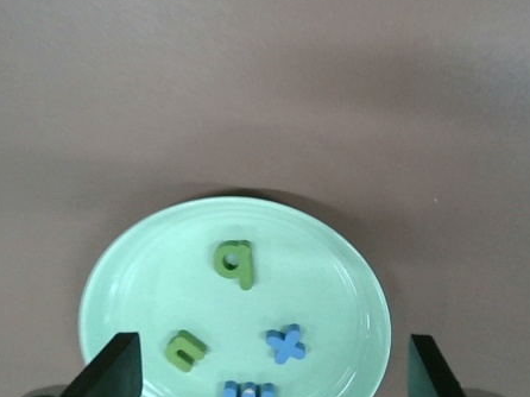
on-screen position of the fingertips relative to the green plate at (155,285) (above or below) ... below
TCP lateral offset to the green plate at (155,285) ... left: 8.9 cm
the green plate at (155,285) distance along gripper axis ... 14.2 cm
